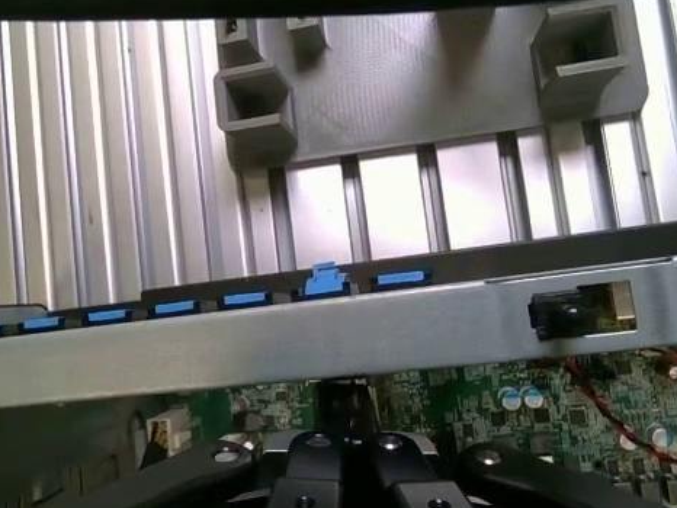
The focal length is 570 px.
Check whether point (414, 138) lies at a greater depth than point (600, 22).
A: Yes B: No
=> A: Yes
What's the range from the camera to point (193, 370)?
A: 13 centimeters B: 23 centimeters
=> A: 13 centimeters
Does point (308, 140) appear deeper in the image than point (96, 475)?
A: Yes B: No
=> A: Yes
Where along the depth axis is point (330, 311), counting from the camera?
A: 19 centimeters B: 12 centimeters C: 45 centimeters D: 29 centimeters
=> B: 12 centimeters
Estimate the distance from the camera to point (246, 456).
A: 11 centimeters B: 23 centimeters
=> A: 11 centimeters
Distance from point (330, 311) to point (246, 456)?
A: 2 centimeters B: 3 centimeters C: 5 centimeters
=> B: 3 centimeters
